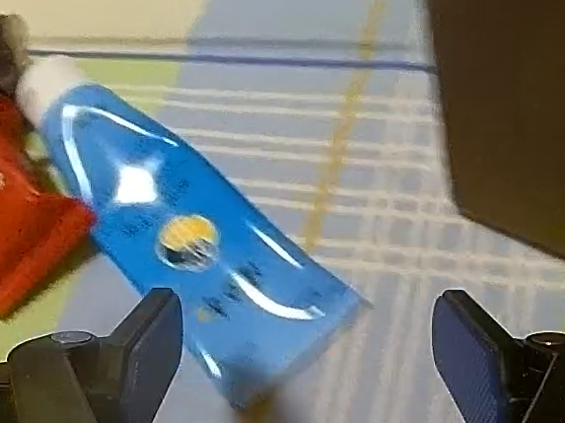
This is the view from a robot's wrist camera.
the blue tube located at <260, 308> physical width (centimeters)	4.2
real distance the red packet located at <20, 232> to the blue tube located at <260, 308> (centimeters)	7.9
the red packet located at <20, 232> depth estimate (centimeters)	21.5
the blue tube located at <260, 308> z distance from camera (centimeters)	20.0
